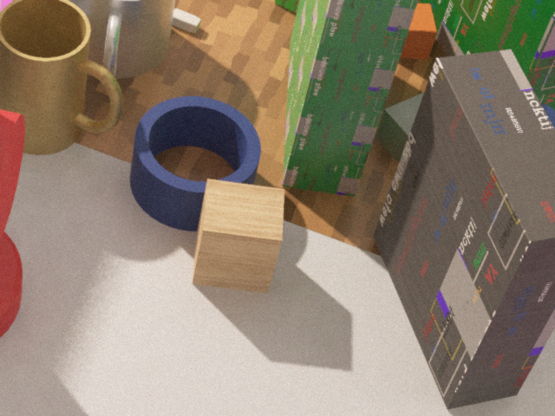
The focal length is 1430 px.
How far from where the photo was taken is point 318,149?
110.0 cm

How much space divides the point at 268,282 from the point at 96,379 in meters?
0.149

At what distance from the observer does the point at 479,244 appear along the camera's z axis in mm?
943

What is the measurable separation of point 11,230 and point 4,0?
1.442 meters

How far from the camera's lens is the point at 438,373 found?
3.400 feet

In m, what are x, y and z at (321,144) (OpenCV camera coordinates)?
(0.034, -0.049, 1.095)

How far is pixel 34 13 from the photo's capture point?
3.564 ft

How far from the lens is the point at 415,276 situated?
105.0cm

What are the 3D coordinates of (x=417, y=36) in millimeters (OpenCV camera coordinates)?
(121, -148, 1230)

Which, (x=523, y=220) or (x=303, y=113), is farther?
(x=303, y=113)

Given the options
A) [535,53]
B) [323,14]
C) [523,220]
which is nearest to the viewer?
[523,220]

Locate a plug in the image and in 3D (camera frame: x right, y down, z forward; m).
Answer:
[186,21], at (-0.078, -0.160, 1.221)

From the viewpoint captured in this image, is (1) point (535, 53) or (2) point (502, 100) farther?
(1) point (535, 53)

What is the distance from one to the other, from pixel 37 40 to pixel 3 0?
1373 millimetres

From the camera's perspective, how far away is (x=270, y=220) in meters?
1.029

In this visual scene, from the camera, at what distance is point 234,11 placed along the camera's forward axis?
49.33 inches

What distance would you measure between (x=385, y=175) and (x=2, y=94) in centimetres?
31.3

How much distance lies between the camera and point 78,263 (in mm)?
1059
